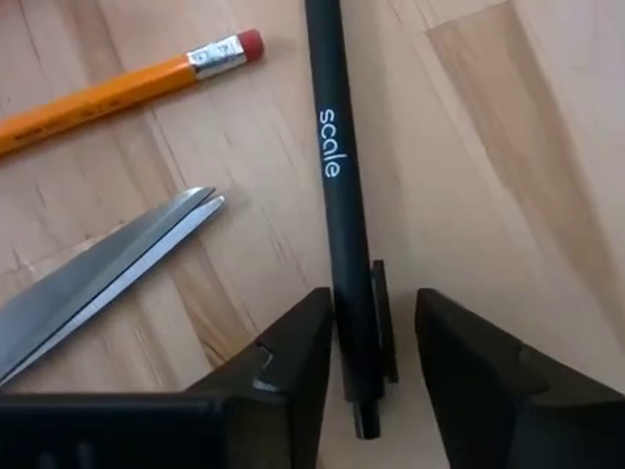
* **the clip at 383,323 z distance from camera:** 102 millimetres.
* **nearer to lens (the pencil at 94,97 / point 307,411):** Point 307,411.
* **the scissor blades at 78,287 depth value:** 103 millimetres.
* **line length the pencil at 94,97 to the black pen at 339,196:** 65 millimetres.
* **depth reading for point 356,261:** 100 millimetres.
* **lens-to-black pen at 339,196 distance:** 102 millimetres.
